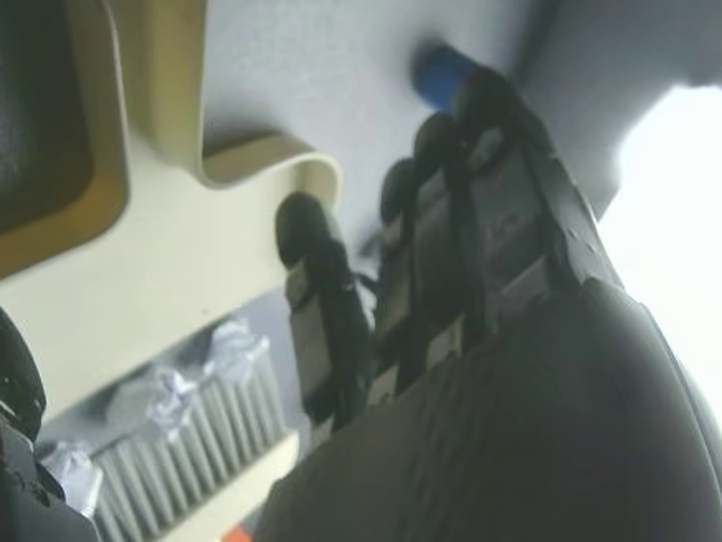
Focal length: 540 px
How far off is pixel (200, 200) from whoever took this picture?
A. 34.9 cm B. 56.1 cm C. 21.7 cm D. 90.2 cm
C. 21.7 cm
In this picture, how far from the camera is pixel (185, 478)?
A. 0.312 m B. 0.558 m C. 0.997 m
A. 0.312 m
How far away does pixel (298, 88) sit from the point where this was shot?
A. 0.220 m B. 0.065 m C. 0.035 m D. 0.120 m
A. 0.220 m
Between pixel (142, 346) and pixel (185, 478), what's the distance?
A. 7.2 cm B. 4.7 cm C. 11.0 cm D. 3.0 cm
C. 11.0 cm
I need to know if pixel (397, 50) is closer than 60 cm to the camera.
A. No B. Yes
B. Yes
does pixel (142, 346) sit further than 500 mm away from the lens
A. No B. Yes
A. No
